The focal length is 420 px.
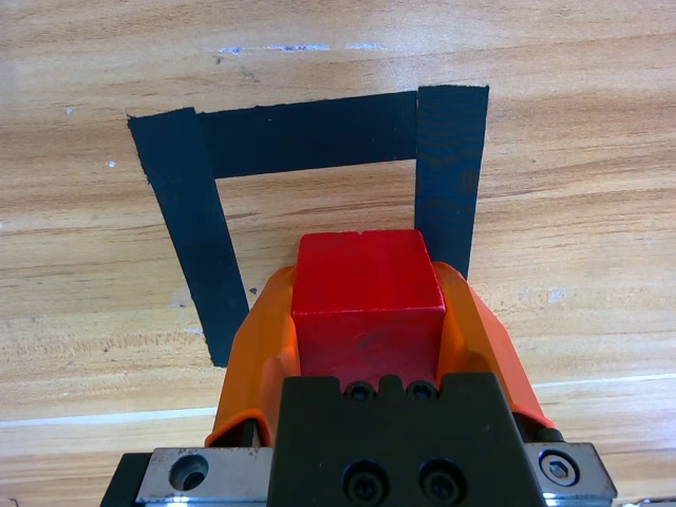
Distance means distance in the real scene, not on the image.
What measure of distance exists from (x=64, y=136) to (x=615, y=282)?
192 mm

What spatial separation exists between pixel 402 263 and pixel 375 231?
0.062 feet

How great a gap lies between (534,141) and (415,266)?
5.3cm

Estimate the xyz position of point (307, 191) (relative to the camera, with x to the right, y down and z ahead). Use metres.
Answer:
(-0.009, -0.020, 0.131)

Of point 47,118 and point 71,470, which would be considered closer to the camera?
point 47,118

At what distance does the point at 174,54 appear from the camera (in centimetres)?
10.9

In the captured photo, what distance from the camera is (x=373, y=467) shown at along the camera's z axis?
0.204 feet

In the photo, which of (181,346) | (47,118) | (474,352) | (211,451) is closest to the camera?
(211,451)

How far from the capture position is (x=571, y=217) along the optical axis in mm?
139

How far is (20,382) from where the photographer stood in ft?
0.582

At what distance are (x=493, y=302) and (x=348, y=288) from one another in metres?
0.072

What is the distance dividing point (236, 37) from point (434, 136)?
61 millimetres

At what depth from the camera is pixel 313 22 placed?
0.106 metres

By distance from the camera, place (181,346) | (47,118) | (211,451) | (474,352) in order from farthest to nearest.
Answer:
(181,346) > (47,118) > (474,352) > (211,451)

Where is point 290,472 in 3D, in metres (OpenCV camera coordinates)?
(-0.007, 0.032, 0.061)

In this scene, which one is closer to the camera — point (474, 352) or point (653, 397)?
point (474, 352)

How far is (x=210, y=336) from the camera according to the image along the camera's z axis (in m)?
0.165

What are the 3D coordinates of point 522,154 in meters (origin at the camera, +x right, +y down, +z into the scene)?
(0.057, -0.031, 0.126)

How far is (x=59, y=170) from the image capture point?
0.412ft

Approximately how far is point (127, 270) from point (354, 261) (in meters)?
0.083

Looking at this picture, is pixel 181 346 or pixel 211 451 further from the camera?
pixel 181 346

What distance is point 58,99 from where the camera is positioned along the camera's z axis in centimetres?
11.4

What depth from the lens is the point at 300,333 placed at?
0.365 feet
